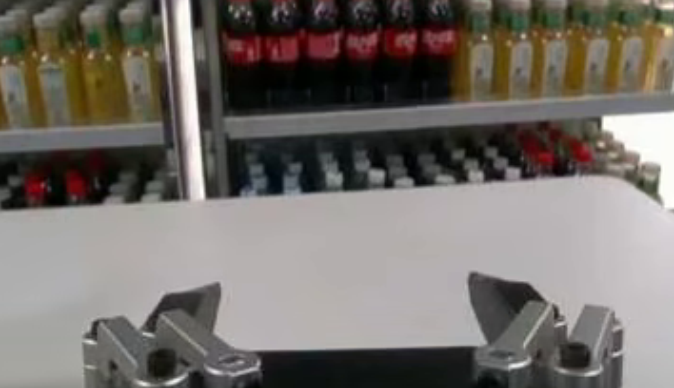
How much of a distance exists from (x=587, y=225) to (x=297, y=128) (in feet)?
2.177

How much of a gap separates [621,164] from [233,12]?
83.5 centimetres

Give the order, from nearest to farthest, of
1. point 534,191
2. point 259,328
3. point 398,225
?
1. point 259,328
2. point 398,225
3. point 534,191

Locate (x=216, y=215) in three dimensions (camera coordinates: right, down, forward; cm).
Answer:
(-11.1, 1.9, 58.2)

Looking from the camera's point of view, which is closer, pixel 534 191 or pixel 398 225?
pixel 398 225

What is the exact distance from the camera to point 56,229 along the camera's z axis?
56.2 centimetres

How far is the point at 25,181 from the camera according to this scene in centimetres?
119.6

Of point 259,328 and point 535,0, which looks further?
point 535,0

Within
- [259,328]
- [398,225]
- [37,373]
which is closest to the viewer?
[37,373]

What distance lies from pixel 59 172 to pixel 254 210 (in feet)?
2.652

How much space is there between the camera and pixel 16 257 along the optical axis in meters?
0.517

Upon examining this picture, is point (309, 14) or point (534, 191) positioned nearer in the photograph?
point (534, 191)

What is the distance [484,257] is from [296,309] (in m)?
0.162

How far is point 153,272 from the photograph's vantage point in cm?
49.2

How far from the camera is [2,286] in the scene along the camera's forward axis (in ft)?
1.568

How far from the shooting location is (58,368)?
390 mm

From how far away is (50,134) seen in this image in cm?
109.3

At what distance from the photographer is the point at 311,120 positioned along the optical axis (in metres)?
1.133

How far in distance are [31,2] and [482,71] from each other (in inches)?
33.99

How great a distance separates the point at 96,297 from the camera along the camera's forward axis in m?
0.462

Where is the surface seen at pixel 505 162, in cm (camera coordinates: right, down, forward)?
(34.0, -6.5, 127.7)

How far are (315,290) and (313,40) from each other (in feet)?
2.403

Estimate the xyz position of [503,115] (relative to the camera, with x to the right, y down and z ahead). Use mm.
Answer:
(311, -149, 1173)
